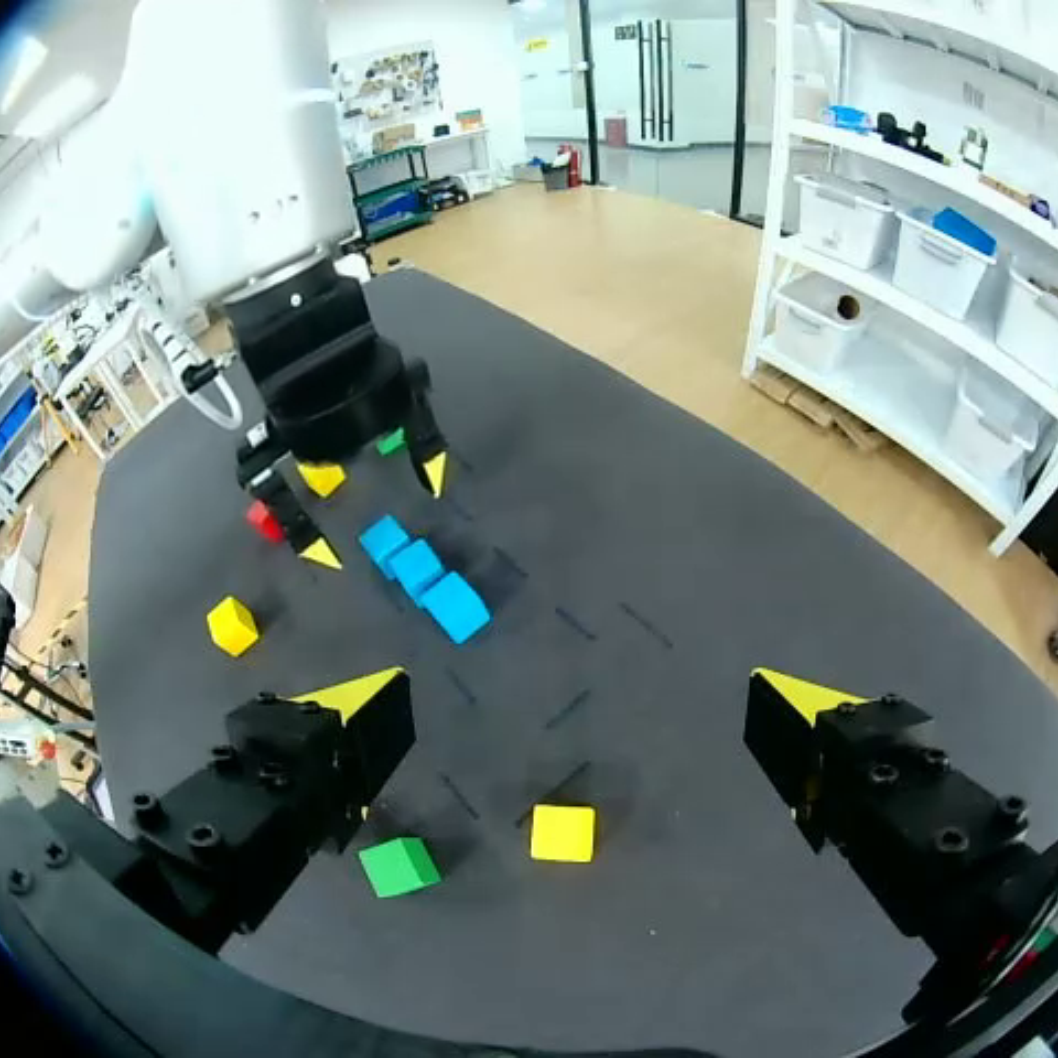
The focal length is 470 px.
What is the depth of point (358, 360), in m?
0.190
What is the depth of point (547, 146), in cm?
311.0
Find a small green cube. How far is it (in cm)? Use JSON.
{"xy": [397, 869], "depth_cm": 17.7}
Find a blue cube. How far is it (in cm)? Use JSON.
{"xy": [452, 600], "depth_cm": 28.2}
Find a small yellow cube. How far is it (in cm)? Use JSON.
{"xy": [325, 479], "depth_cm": 37.2}
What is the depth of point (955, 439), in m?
1.072
